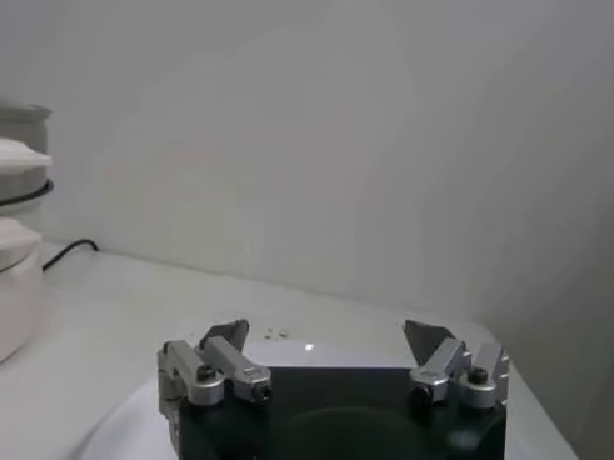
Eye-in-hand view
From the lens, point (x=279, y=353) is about 17.5 inches away.
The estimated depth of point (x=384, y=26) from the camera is 21.5 inches.
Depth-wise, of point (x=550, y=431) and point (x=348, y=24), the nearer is point (x=550, y=431).
